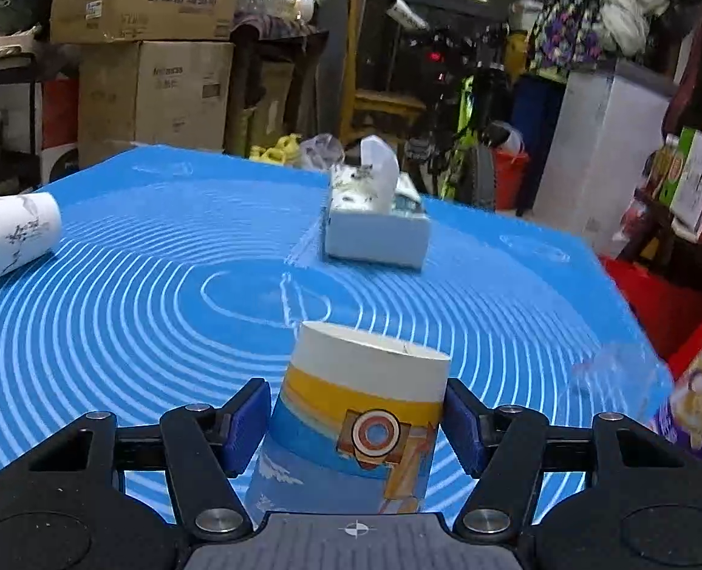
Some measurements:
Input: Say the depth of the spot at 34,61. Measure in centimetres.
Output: 84.5 cm
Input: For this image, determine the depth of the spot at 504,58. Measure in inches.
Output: 92.8 in
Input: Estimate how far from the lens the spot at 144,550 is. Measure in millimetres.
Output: 47 mm
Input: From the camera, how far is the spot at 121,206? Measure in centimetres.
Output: 43.8 cm
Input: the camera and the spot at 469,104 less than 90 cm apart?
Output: no
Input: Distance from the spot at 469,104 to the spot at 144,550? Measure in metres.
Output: 1.390 m
